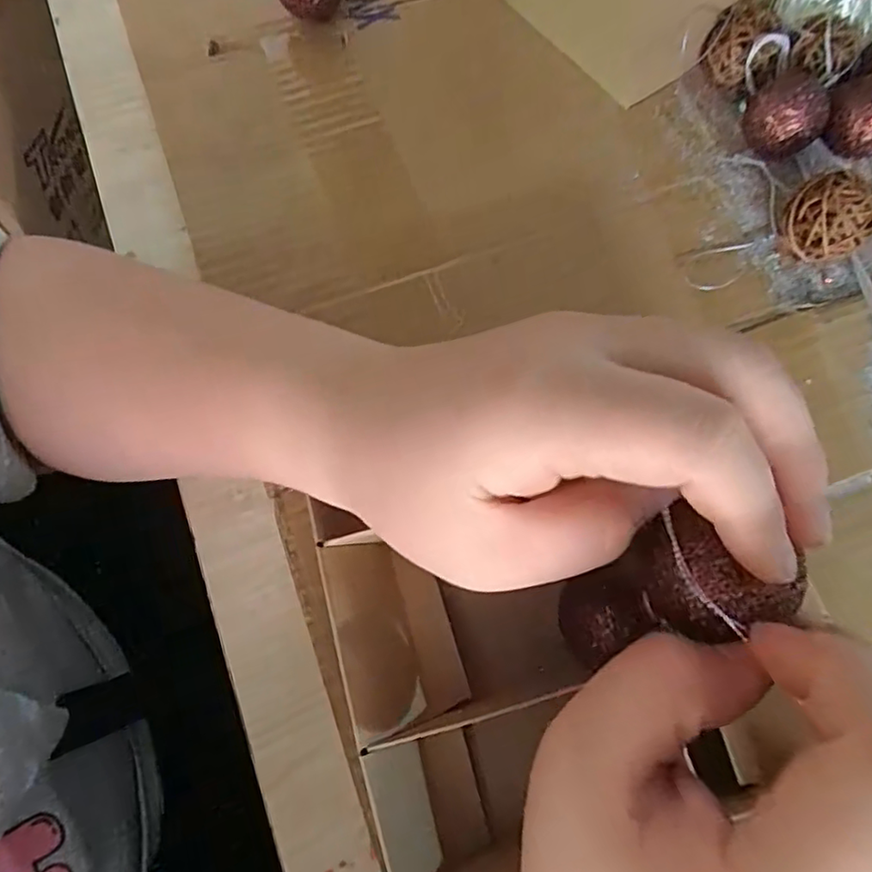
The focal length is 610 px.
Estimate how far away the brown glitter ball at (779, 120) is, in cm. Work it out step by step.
Endpoints: (747, 145), (823, 87)
True span ≈ 4.9 cm
Span in the image = √((823 - 747)² + (145 - 87)²) = 96 px
Depth = focal length × true span / span in the image = 610 × 4.9 / 96 = 31.1 cm
